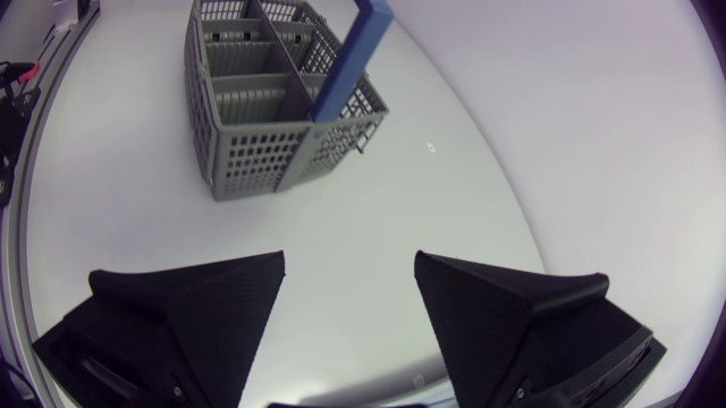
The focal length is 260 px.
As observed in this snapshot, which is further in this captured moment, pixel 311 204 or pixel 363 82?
pixel 311 204

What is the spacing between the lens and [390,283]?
281mm

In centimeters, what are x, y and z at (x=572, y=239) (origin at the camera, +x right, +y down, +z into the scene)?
(53.6, 11.9, 45.1)

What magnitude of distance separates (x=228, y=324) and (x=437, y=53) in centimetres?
82.6

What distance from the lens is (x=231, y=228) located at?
226 mm

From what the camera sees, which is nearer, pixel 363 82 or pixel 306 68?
pixel 363 82

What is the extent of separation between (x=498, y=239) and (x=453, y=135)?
239 millimetres

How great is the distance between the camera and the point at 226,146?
0.155 m

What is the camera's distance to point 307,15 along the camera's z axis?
10.66 inches

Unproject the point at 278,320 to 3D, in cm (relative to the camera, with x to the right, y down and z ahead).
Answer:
(-6.7, 11.8, 20.7)

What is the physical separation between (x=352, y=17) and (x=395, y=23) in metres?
0.232

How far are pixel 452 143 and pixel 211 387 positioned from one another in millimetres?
535

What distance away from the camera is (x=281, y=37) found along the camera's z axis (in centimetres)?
25.0

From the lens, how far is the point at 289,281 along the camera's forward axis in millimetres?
230

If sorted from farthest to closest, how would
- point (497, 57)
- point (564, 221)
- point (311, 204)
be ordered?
point (497, 57) → point (564, 221) → point (311, 204)

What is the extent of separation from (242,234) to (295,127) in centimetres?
12.2

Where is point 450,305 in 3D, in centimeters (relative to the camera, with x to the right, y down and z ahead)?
(3.3, 3.9, 7.7)

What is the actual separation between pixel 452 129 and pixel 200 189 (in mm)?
498

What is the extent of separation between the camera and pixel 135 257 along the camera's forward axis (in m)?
0.164

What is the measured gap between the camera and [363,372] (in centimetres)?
21.6

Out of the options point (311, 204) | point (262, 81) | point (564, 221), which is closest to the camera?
point (262, 81)

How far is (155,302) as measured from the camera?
1.48 inches
